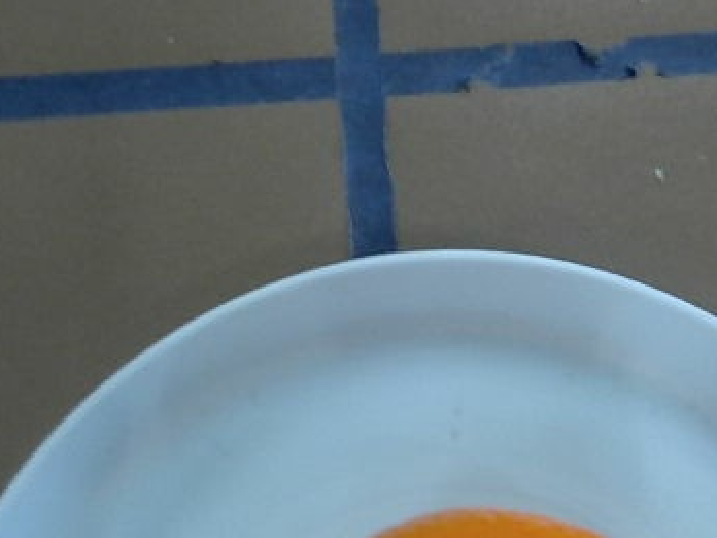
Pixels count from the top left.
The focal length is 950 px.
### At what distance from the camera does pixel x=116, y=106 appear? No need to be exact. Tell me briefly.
Around 201 mm.

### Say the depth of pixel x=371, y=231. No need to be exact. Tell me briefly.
I'd say 194 mm.

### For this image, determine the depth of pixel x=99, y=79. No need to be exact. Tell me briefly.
I'd say 202 mm.

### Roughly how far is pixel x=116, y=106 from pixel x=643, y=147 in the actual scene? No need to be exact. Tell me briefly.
111 mm

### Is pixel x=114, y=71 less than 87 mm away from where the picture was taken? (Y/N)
N

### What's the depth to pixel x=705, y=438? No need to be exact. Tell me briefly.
179 mm from the camera.

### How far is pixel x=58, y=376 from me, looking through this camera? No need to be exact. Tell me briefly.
Its depth is about 190 mm.

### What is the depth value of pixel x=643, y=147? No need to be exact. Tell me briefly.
It's about 197 mm away.

